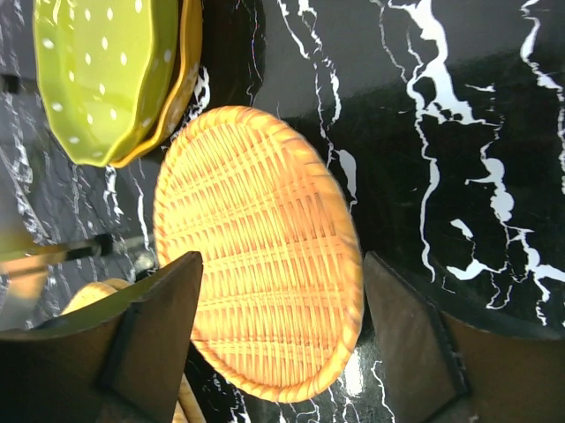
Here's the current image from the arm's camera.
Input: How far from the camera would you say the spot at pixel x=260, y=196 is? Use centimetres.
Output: About 20.6 centimetres.
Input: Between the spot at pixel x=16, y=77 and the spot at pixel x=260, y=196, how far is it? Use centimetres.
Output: About 40.4 centimetres apart.
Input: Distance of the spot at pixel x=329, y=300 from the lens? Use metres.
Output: Close to 0.181 metres.
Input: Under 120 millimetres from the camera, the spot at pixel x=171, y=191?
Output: nope
